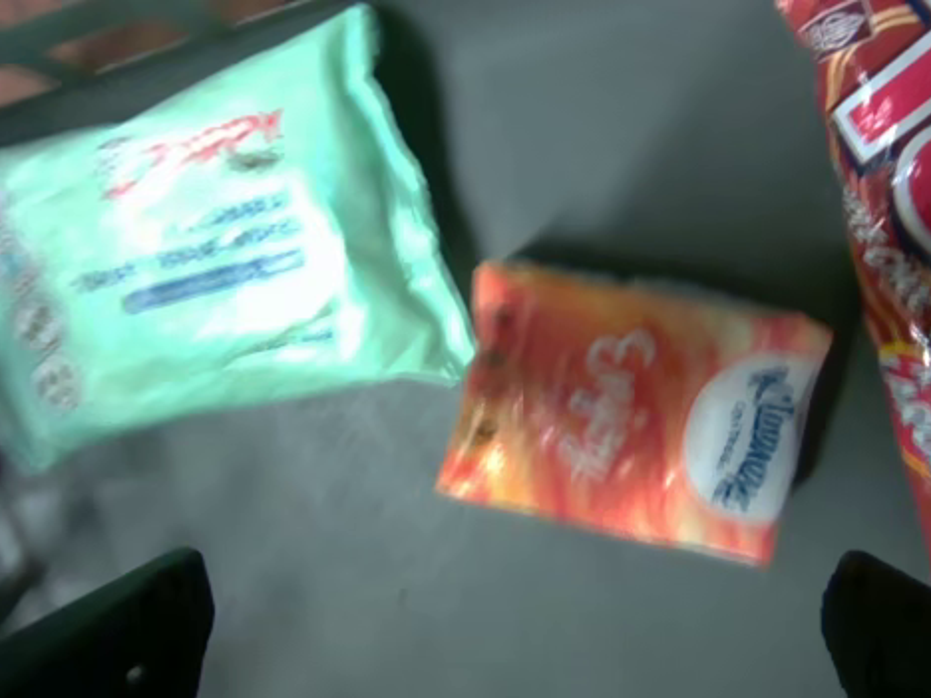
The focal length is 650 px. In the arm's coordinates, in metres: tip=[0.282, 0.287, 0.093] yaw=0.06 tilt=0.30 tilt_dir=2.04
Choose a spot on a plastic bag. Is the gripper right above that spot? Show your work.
Plastic bag: at (629, 430)
Where the gripper would land: (534, 474)
Error right in the image ≈ 0.021 m
Error up in the image ≈ 0.011 m
Image right, in the arm's axes = (cos(yaw), sin(yaw)) = (cos(0.06), sin(0.06)) = (0.998, 0.060)
Image up, in the arm's axes = (-sin(yaw), cos(yaw)) = (-0.060, 0.998)
Move = error right × image right + error up × image up = 0.021 × (0.998, 0.060) + 0.011 × (-0.060, 0.998) = (0.020, 0.012) m
Goal = tip + move = (0.282, 0.287) + (0.020, 0.012) = (0.302, 0.299) m
Distance to move = √(0.020² + 0.012²) = 0.023 m
Lined up (within 0.02 m)? 0.023 ≥ 0.02, so no
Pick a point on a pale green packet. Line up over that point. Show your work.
Pale green packet: at (186, 251)
Where the gripper would land: (534, 474)
Error right in the image ≈ -0.082 m
Error up in the image ≈ 0.047 m
Image right, in the arm's axes = (cos(yaw), sin(yaw)) = (cos(0.06), sin(0.06)) = (0.998, 0.060)
Image up, in the arm's axes = (-sin(yaw), cos(yaw)) = (-0.060, 0.998)
Move = error right × image right + error up × image up = -0.082 × (0.998, 0.060) + 0.047 × (-0.060, 0.998) = (-0.085, 0.042) m
Goal = tip + move = (0.282, 0.287) + (-0.085, 0.042) = (0.197, 0.329) m
Distance to move = √((-0.085)² + 0.042²) = 0.095 m
Lined up to begin with (within 0.02 m)? 0.095 ≥ 0.02, so no
